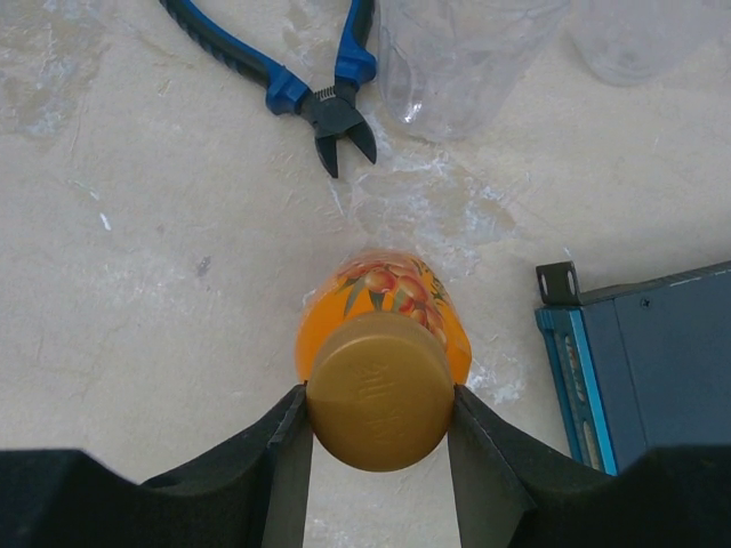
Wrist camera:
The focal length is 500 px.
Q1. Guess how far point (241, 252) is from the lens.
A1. Around 9.9 inches

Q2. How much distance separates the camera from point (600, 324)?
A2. Around 8.2 inches

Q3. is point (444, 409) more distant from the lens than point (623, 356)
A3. No

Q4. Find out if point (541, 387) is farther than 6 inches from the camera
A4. Yes

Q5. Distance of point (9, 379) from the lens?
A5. Around 9.6 inches

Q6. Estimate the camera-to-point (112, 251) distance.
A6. Around 9.8 inches

